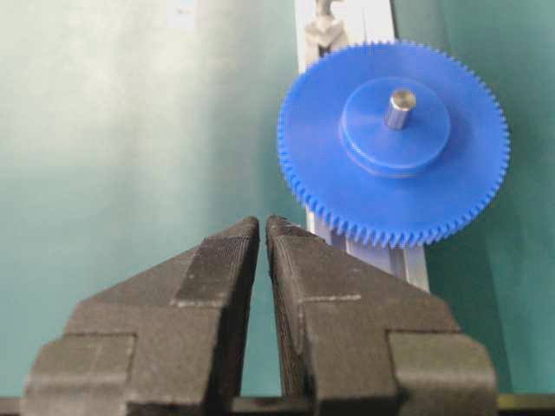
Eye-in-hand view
**Question:** Depth comparison between the large gear @ (395, 143) and the spot at pixel (145, 240): which is farther?
[1] the large gear @ (395, 143)
[2] the spot at pixel (145, 240)
**Answer:** 2

**Question:** The spot at pixel (372, 71) closer than the spot at pixel (268, 115)?
[1] Yes
[2] No
**Answer:** 1

**Question:** How far does the spot at pixel (372, 71) sit from the large gear @ (395, 143)?
[1] 5 centimetres
[2] 8 centimetres
**Answer:** 1

**Question:** Depth check: is the spot at pixel (202, 252) in front of the spot at pixel (48, 334) from the camera's point of view?
[1] No
[2] Yes
**Answer:** 2

**Question:** The spot at pixel (136, 208) and the spot at pixel (346, 126): which of them is farther from the lens?
[1] the spot at pixel (136, 208)
[2] the spot at pixel (346, 126)
**Answer:** 1

**Question:** I want to know how far the spot at pixel (145, 240) is from the spot at pixel (136, 208).
**Answer:** 2 centimetres

